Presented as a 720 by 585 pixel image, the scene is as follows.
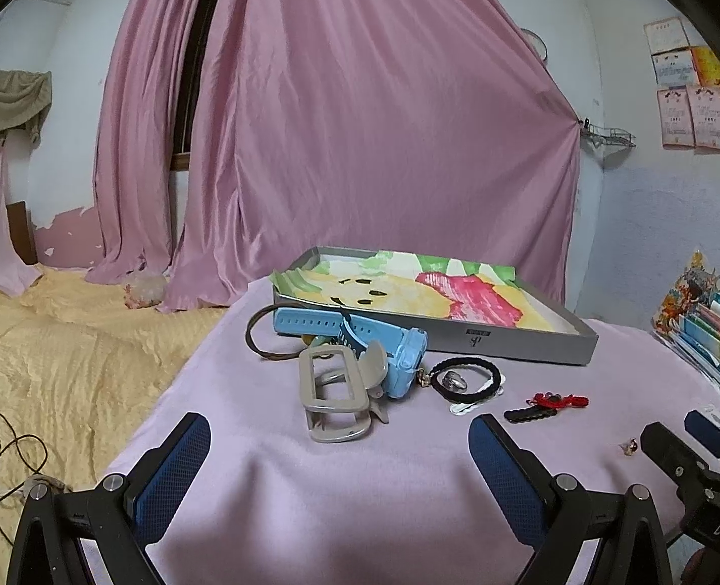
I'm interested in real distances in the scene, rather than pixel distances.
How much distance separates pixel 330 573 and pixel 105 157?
6.030 feet

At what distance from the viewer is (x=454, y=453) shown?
6.27 inches

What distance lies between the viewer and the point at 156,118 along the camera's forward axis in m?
0.982

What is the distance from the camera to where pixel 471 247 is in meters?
1.139

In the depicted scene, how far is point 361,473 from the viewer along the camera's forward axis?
0.141 m

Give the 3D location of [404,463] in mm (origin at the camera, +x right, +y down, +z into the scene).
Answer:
(25, 92, 150)

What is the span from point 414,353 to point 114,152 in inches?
68.93

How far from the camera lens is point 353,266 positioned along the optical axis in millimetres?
484

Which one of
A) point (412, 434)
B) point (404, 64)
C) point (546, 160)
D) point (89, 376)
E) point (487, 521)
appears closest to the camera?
point (487, 521)

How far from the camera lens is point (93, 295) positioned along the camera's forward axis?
1.022 meters

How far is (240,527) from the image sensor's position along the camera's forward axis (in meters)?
0.099

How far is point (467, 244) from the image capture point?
1.137m

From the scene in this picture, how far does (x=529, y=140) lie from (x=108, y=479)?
4.644 feet

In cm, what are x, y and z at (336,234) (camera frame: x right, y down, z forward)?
(-8.1, -20.6, 108.8)

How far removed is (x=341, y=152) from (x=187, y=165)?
716mm

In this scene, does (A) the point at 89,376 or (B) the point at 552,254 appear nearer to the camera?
(A) the point at 89,376

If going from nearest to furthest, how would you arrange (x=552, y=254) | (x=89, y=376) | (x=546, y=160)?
(x=89, y=376) < (x=546, y=160) < (x=552, y=254)

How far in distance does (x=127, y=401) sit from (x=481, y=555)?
2.087ft

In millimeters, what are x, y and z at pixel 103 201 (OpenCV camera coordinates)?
(-1345, -541, 1188)

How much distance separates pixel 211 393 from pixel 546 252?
1342 mm

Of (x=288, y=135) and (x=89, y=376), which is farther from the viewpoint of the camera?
(x=288, y=135)

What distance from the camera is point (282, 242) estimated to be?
102.7 centimetres

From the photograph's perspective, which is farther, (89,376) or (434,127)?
(434,127)
